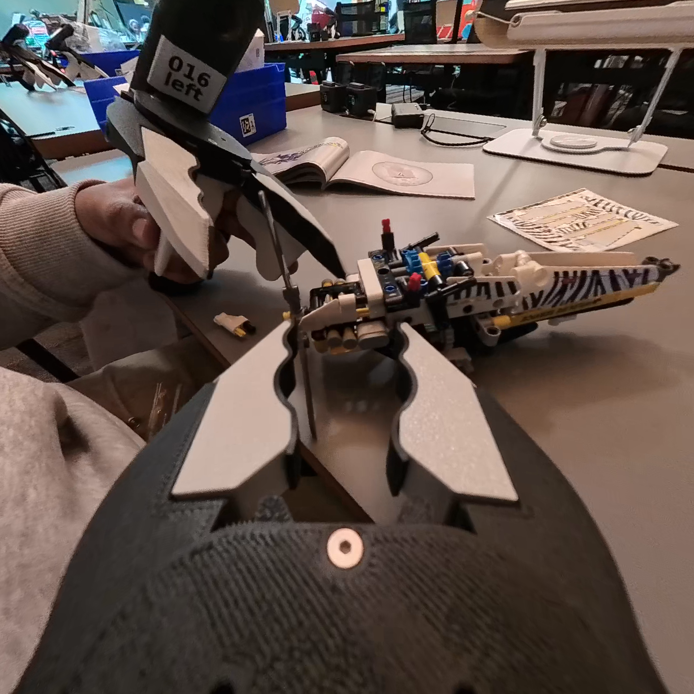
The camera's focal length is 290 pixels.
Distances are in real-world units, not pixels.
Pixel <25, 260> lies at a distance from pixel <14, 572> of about 20.6 centimeters.
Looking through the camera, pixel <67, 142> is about 55.1 centimeters away.
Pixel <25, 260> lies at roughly 20.5 centimeters from the camera.
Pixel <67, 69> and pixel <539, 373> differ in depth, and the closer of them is pixel <539, 373>.
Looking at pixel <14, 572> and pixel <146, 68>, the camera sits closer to pixel <14, 572>.
